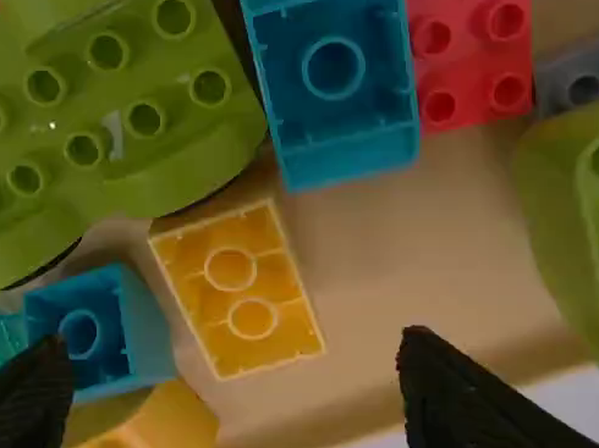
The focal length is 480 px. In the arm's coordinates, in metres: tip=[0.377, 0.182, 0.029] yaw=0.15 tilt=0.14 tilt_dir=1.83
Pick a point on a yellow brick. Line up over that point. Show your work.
Yellow brick: at (236, 286)
Where the gripper would land: (238, 280)
Offset right in the image ≈ 0.000 m
Offset up in the image ≈ -0.002 m
Image right, in the arm's axes = (cos(yaw), sin(yaw)) = (cos(0.15), sin(0.15)) = (0.989, 0.149)
Image up, in the arm's axes = (-sin(yaw), cos(yaw)) = (-0.149, 0.989)
Move = offset right × image right + offset up × image up = 0.000 × (0.989, 0.149) + (-0.002) × (-0.149, 0.989) = (0.000, -0.002) m
Goal = tip + move = (0.377, 0.182) + (0.000, -0.002) = (0.377, 0.180) m
Length of the move = √(0.000² + (-0.002)²) = 0.002 m
Lined up to begin with (within 0.02 m)? 0.002 < 0.02, so yes
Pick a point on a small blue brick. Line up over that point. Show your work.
Small blue brick: at (108, 331)
Where the gripper would land: (238, 280)
Offset right in the image ≈ -0.036 m
Offset up in the image ≈ -0.020 m
Image right, in the arm's axes = (cos(yaw), sin(yaw)) = (cos(0.15), sin(0.15)) = (0.989, 0.149)
Image up, in the arm's axes = (-sin(yaw), cos(yaw)) = (-0.149, 0.989)
Move = offset right × image right + offset up × image up = -0.036 × (0.989, 0.149) + (-0.020) × (-0.149, 0.989) = (-0.033, -0.025) m
Goal = tip + move = (0.377, 0.182) + (-0.033, -0.025) = (0.344, 0.157) m
Length of the move = √((-0.033)² + (-0.025)²) = 0.041 m
Lined up to begin with (within 0.02 m)? 0.041 ≥ 0.02, so no
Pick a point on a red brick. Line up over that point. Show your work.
Red brick: at (462, 1)
Where the gripper would land: (238, 280)
Offset right in the image ≈ 0.052 m
Offset up in the image ≈ 0.067 m
Image right, in the arm's axes = (cos(yaw), sin(yaw)) = (cos(0.15), sin(0.15)) = (0.989, 0.149)
Image up, in the arm's axes = (-sin(yaw), cos(yaw)) = (-0.149, 0.989)
Move = offset right × image right + offset up × image up = 0.052 × (0.989, 0.149) + 0.067 × (-0.149, 0.989) = (0.041, 0.074) m
Goal = tip + move = (0.377, 0.182) + (0.041, 0.074) = (0.418, 0.256) m
Length of the move = √(0.041² + 0.074²) = 0.085 m
Lined up to begin with (within 0.02 m)? 0.085 ≥ 0.02, so no
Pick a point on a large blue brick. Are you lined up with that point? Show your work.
Large blue brick: at (328, 45)
Where the gripper would land: (238, 280)
Offset right in the image ≈ 0.021 m
Offset up in the image ≈ 0.058 m
Image right, in the arm's axes = (cos(yaw), sin(yaw)) = (cos(0.15), sin(0.15)) = (0.989, 0.149)
Image up, in the arm's axes = (-sin(yaw), cos(yaw)) = (-0.149, 0.989)
Move = offset right × image right + offset up × image up = 0.021 × (0.989, 0.149) + 0.058 × (-0.149, 0.989) = (0.012, 0.060) m
Goal = tip + move = (0.377, 0.182) + (0.012, 0.060) = (0.389, 0.242) m
Length of the move = √(0.012² + 0.060²) = 0.061 m
Lined up (within 0.02 m)? 0.061 ≥ 0.02, so no
